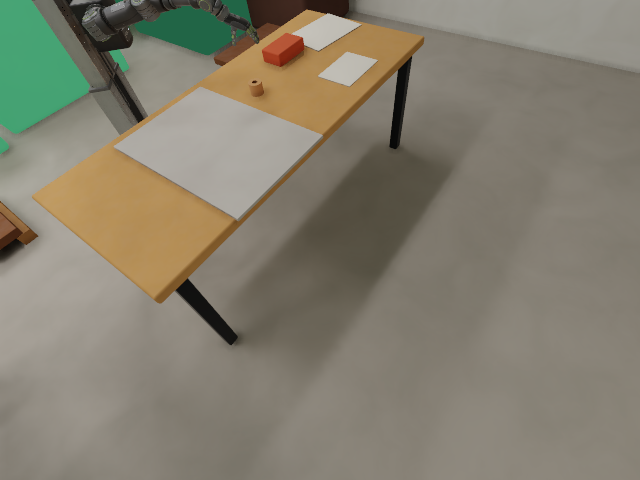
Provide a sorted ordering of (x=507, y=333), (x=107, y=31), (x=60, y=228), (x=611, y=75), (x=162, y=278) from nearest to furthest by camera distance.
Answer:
(x=162, y=278), (x=107, y=31), (x=507, y=333), (x=60, y=228), (x=611, y=75)

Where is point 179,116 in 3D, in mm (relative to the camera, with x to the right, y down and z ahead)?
(-686, -603, 1633)

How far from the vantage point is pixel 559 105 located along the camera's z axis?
262.2 centimetres

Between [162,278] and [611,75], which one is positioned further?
[611,75]

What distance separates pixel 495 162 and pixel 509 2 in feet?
5.666

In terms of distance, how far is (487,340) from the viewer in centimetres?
166.0

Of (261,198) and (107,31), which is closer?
(261,198)

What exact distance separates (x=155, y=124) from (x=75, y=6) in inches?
22.34

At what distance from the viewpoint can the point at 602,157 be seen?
228.0 cm

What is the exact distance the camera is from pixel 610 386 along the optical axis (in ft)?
4.933

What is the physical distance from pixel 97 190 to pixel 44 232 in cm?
132.7

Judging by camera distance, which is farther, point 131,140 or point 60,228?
point 60,228

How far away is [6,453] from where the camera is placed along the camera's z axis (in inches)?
60.93

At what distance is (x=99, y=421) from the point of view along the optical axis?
1.593 m

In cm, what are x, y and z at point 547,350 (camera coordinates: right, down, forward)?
(109.6, 53.2, 161.1)

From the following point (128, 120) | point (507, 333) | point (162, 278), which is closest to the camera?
point (162, 278)

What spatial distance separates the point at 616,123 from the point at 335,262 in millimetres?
2356

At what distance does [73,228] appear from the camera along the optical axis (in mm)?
1295

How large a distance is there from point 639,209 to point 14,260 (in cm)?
394.3

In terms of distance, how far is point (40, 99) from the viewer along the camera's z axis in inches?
118.31

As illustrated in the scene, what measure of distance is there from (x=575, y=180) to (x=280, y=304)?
2058 millimetres

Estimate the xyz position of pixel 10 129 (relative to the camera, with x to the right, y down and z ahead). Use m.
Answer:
(-2.720, -0.971, 2.940)

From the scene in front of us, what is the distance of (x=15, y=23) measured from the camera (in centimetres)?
266.0
